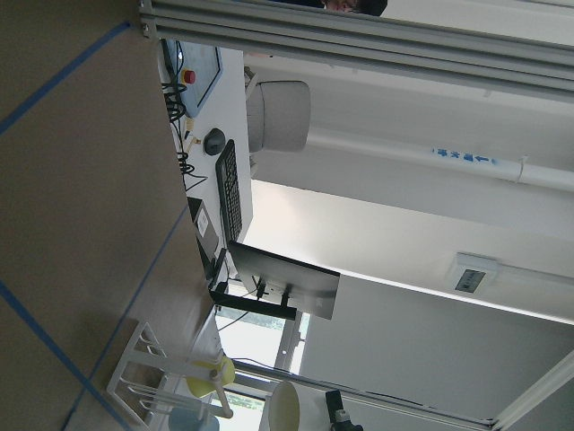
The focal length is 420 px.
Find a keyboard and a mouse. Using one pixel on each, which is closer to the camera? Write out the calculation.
Keyboard: at (226, 165), depth ≈ 119.5 cm
Mouse: at (213, 141), depth ≈ 105.4 cm
Compare the depths: 105.4 < 119.5
Closer to the camera: mouse
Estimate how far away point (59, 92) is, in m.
0.467
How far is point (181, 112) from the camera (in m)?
0.916
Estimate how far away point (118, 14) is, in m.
0.550
